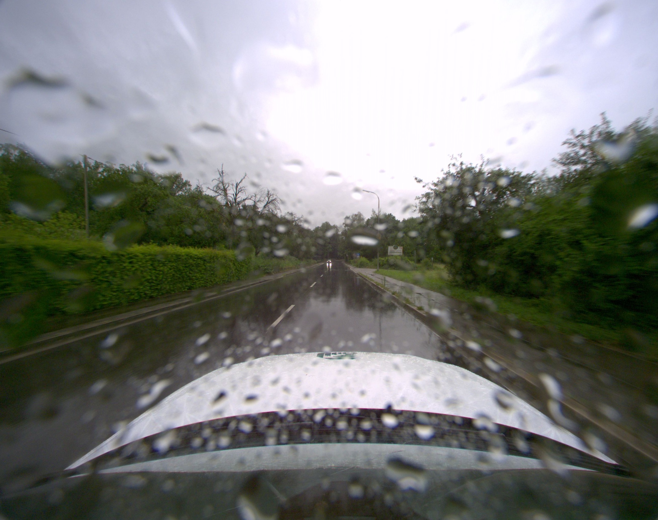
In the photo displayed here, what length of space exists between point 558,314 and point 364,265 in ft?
119

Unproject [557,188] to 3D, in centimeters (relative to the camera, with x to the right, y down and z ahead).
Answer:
(722, -225, 795)

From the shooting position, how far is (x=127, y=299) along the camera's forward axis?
8.39 m

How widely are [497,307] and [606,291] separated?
7.70 feet

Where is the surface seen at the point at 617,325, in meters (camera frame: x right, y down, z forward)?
(4.94, 1.16, 4.29)

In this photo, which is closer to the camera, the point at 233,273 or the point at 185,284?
the point at 185,284

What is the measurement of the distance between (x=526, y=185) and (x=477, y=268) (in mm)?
3611

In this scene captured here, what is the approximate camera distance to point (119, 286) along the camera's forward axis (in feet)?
26.5

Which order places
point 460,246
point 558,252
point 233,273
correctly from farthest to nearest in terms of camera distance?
point 233,273
point 460,246
point 558,252

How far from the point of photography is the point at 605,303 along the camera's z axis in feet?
14.9

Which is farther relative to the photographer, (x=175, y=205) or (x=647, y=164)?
(x=175, y=205)

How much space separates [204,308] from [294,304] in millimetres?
7167

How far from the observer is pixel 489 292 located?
835 centimetres

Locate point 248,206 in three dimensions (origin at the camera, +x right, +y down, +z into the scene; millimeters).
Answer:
(-9686, -5868, 28136)

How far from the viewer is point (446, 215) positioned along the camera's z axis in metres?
9.81

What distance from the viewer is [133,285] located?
8.54 metres

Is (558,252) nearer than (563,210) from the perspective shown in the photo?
Yes

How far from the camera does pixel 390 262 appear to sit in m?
39.6

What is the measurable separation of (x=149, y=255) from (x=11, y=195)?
2660 cm

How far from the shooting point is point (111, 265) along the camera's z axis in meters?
7.72

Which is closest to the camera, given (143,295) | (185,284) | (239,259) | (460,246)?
(143,295)

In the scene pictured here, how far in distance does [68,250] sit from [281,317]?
19.3 ft

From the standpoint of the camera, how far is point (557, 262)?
5.28m
